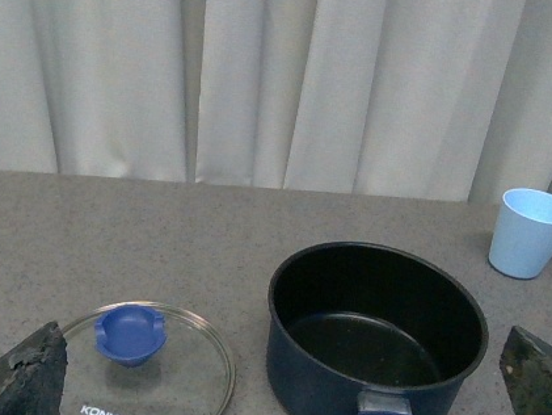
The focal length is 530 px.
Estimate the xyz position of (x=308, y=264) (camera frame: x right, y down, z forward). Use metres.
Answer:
(0.029, 0.051, 0.469)

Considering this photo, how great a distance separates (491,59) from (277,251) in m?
0.354

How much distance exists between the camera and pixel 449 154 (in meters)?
0.737

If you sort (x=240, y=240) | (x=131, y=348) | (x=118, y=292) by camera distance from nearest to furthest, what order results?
1. (x=131, y=348)
2. (x=118, y=292)
3. (x=240, y=240)

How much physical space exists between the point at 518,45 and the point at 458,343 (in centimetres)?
43.9

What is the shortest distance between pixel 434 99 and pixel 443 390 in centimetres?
43.6

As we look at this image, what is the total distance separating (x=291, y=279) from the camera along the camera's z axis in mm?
456

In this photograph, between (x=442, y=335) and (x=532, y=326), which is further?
(x=532, y=326)

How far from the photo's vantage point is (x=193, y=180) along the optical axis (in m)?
0.738

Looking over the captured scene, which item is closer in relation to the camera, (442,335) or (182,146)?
(442,335)

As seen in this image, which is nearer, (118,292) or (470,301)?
(470,301)

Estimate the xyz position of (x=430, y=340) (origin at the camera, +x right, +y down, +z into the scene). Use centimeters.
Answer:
(13.7, 11.9, 47.0)

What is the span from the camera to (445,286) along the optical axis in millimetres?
446

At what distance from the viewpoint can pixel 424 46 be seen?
657 millimetres

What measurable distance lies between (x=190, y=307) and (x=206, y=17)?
32.9 cm

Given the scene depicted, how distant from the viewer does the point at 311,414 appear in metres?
0.382

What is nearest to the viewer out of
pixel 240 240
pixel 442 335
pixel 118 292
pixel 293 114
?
pixel 442 335

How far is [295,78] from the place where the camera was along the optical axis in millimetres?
676

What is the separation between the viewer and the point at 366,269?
1.597ft

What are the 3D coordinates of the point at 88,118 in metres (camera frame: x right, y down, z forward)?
(-0.252, -0.119, 0.695)

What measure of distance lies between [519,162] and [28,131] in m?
0.677

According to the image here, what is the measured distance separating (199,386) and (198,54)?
0.414 m

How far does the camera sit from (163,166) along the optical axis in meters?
0.719
